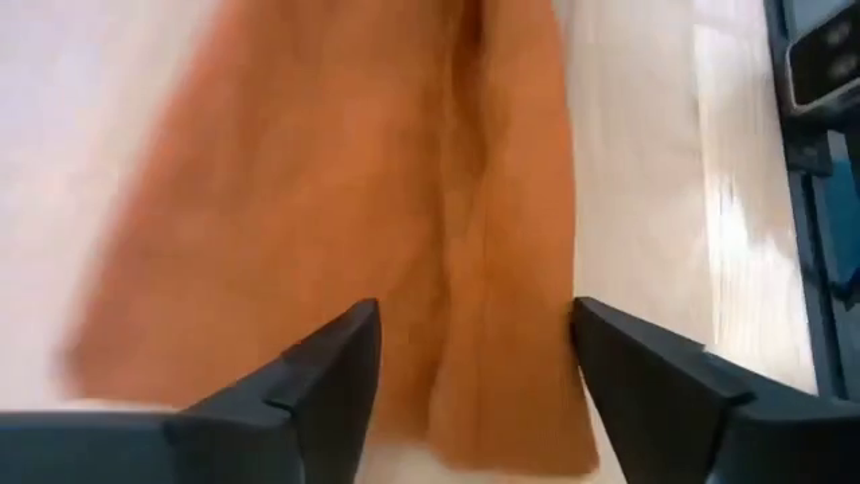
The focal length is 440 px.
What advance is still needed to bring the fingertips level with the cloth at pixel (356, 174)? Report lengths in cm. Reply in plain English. The cloth: 6.4 centimetres.
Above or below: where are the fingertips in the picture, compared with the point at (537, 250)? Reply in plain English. The fingertips appear below the point at (537, 250) in the picture.
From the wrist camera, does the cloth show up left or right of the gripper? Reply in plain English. It's left for the cloth.
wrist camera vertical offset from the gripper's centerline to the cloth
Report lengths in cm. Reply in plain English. Looks like 2.5 centimetres up.
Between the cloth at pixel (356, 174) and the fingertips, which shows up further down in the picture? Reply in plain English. In the picture, the fingertips appear further down.
